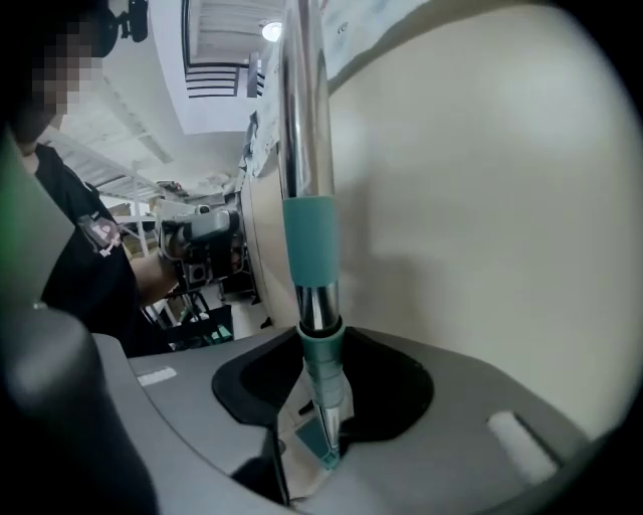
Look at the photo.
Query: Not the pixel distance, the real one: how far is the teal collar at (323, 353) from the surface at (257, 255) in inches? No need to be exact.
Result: 53 inches.
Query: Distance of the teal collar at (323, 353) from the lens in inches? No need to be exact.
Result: 4 inches.
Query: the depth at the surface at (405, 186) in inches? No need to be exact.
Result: 5 inches.
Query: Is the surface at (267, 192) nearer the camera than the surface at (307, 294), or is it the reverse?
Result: The surface at (307, 294).
